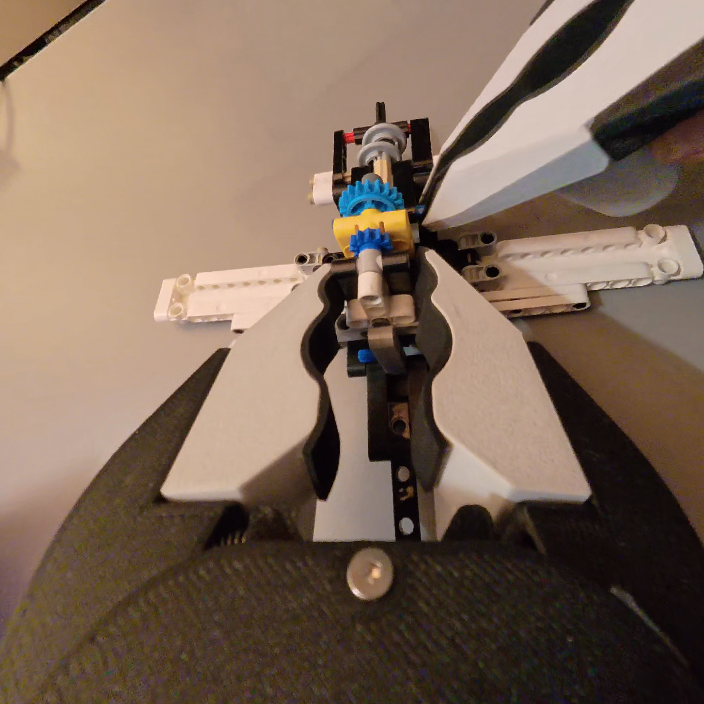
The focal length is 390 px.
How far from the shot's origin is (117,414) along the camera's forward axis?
20.2 centimetres

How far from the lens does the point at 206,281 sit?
196 millimetres

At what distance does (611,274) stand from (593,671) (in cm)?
14.2

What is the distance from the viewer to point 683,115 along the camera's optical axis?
74 mm

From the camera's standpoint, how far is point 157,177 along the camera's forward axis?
23.0cm

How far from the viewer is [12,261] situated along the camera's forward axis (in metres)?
0.24

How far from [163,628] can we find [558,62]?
151 mm

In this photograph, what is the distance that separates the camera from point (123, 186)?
23.5 centimetres

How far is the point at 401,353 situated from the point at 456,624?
92 mm

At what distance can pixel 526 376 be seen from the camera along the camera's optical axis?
0.278ft

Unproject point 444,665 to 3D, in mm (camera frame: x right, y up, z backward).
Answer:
(10, -34, -47)

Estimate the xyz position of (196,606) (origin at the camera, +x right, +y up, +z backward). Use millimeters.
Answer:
(-18, -30, -52)

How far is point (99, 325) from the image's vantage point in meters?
0.22

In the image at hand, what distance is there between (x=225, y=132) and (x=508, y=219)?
0.568ft

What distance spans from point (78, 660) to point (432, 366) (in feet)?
0.27

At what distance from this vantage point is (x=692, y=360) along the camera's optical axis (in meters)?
0.14

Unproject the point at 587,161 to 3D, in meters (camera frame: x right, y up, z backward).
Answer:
(0.059, 0.048, -0.089)
